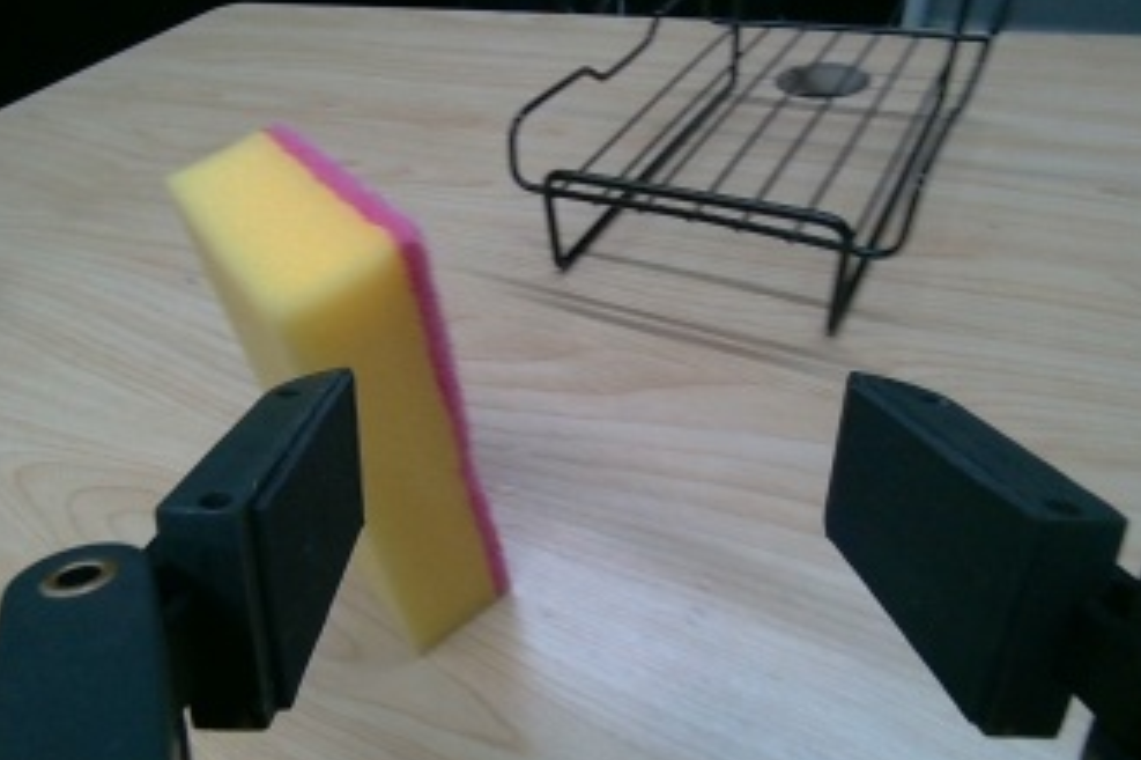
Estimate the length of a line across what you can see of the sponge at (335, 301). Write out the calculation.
Actual span ≈ 12.4 cm
Edges: (255, 133), (481, 609)
Span in the image = √((481 − 255)² + (609 − 133)²) = 527 px
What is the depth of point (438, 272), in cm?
31.5
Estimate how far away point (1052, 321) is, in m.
0.248
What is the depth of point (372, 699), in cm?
18.2
